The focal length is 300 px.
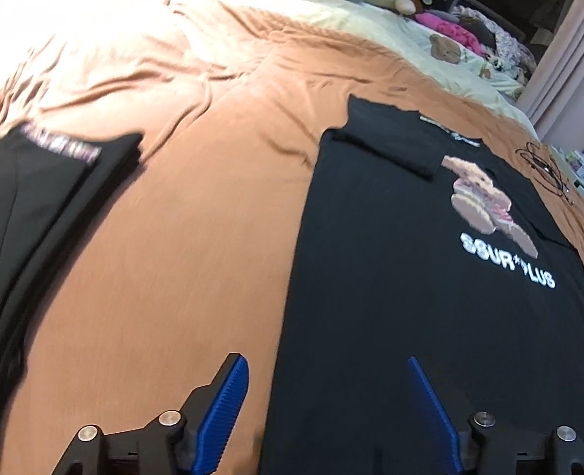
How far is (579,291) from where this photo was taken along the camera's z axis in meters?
0.310

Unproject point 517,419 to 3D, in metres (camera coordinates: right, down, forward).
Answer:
(0.181, 0.144, 0.160)

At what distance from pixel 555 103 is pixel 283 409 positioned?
1.930 meters

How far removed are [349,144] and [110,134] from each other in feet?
1.041

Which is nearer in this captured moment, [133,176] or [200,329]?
[200,329]

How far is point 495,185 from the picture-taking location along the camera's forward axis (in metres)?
0.467

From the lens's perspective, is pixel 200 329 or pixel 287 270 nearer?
pixel 200 329

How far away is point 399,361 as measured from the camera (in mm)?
189

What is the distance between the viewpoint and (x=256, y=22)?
0.700m

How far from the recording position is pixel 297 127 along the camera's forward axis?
16.07 inches

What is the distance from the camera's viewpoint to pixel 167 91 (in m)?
0.420

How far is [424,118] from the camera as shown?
59.7cm

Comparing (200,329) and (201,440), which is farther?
(200,329)

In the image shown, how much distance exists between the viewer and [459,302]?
237 millimetres

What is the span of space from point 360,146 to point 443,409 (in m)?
0.381

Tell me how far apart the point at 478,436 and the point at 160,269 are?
0.216 meters

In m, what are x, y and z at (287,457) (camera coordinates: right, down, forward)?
(-0.006, 0.122, 0.136)
